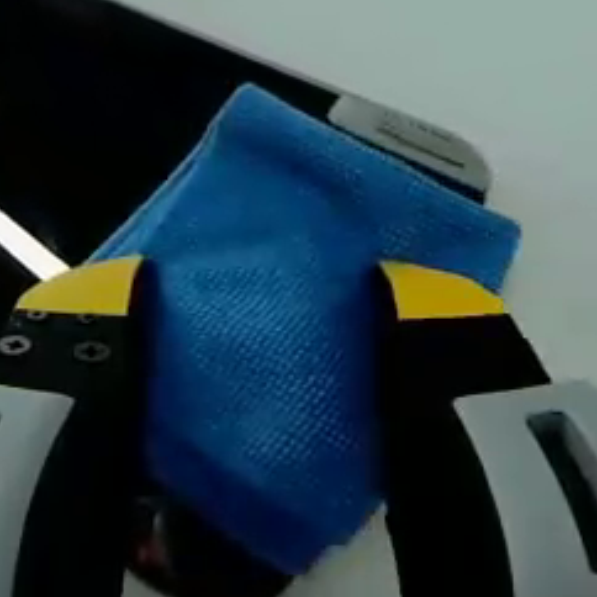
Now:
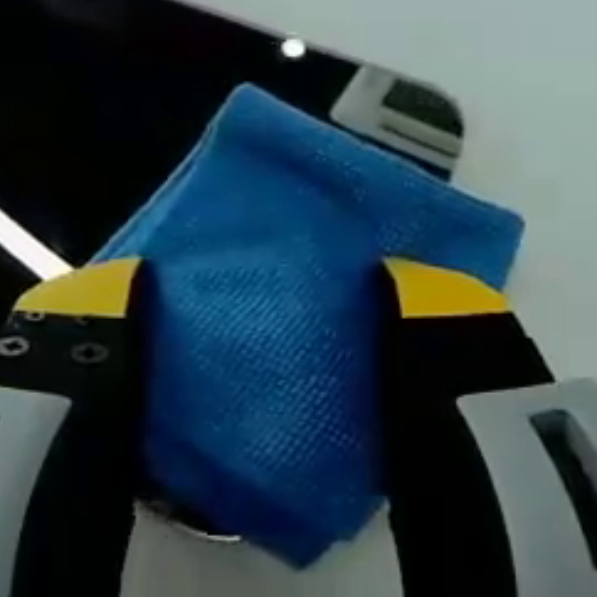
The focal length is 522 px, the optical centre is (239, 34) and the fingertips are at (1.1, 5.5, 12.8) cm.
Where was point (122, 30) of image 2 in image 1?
[124, 36]
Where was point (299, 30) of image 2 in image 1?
[293, 61]
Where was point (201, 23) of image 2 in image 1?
[199, 48]
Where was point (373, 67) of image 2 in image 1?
[358, 98]
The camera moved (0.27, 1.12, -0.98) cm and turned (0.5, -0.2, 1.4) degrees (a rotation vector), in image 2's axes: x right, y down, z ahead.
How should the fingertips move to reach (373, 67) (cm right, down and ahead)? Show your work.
Match in image 1: (358, 98)
Lens distortion: small
Without the rotation = (358, 98) rotated by (-0.5, 0.2, -1.4) degrees = (362, 100)
Disparity in y = 100 - 67 = 33 px
Pixels from centre = 100 - 34 = 66 px
Depth = (focal length * move down - pixels from centre * move ahead) / disparity = (522 * 1.12 - 66 * (-0.98)) / 33 = (584.64 - (-64.68)) / 33 = 649.32 / 33 = 19.7 cm
Right of the camera ~ 5.2 cm
Down from the camera ~ 1.3 cm
From the fingertips = (right, down, depth) - fingertips = (5.2, 1.3, 19.7) - (1.1, 5.5, 12.8) = (4.1, -4.2, 6.9) cm
If I closed now, would that point be between the fingertips? no
